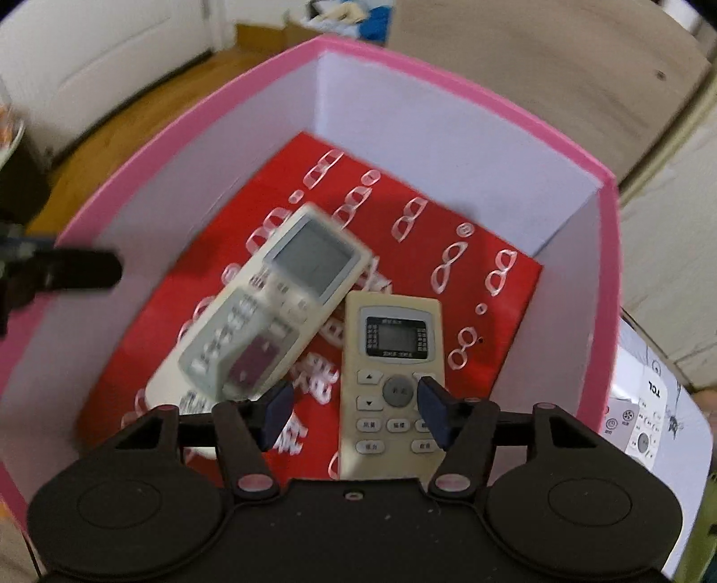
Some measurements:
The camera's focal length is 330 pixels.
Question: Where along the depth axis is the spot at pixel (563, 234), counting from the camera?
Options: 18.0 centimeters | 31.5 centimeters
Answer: 18.0 centimeters

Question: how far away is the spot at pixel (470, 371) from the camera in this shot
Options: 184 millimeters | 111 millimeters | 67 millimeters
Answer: 184 millimeters

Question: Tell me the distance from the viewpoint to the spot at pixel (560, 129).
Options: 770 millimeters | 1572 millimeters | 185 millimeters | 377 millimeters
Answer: 377 millimeters

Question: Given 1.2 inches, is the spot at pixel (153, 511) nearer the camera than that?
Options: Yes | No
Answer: No

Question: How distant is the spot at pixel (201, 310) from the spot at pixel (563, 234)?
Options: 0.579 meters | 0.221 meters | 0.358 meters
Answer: 0.221 meters

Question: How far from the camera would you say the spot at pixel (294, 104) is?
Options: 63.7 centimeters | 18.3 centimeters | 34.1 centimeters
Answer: 18.3 centimeters

